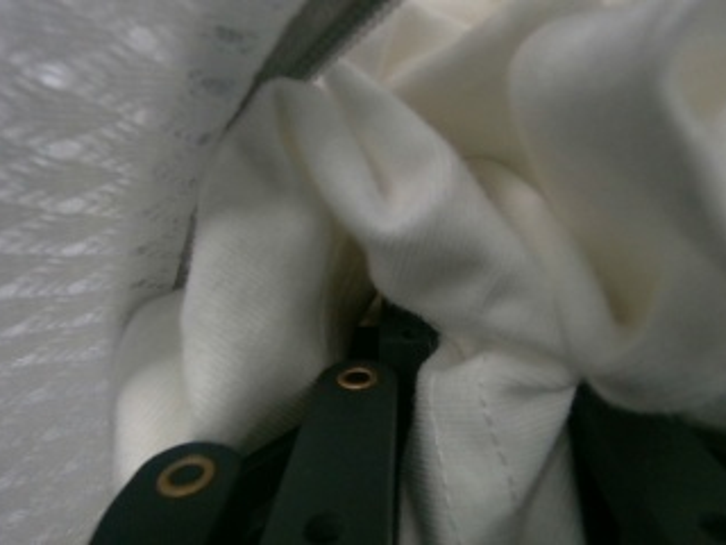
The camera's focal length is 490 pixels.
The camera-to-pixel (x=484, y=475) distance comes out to 0.067 m.
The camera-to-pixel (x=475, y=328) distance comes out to 0.073 m.
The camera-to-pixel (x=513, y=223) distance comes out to 0.078 m.
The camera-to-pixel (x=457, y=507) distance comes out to 0.066 m.
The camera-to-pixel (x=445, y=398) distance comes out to 0.070 m.
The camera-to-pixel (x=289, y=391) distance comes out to 0.077 m.
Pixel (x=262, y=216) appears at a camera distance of 0.077 m.
